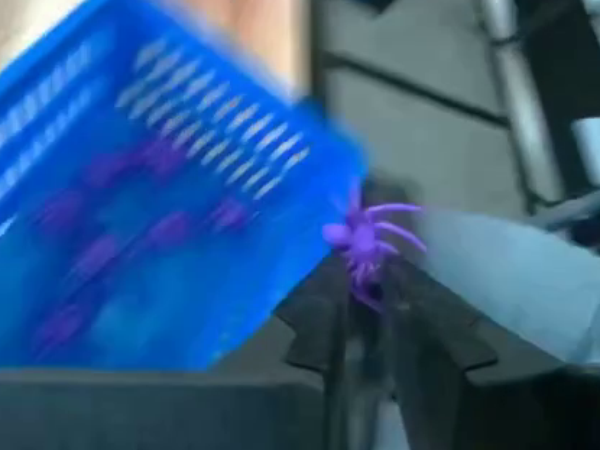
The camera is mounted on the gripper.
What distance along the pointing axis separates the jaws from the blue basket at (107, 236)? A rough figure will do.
7 cm
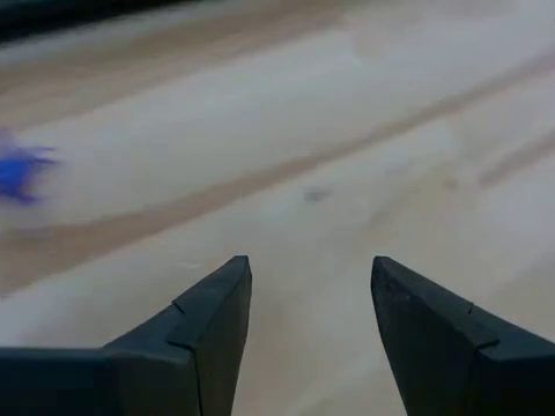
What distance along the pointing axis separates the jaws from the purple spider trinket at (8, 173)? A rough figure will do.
4 cm
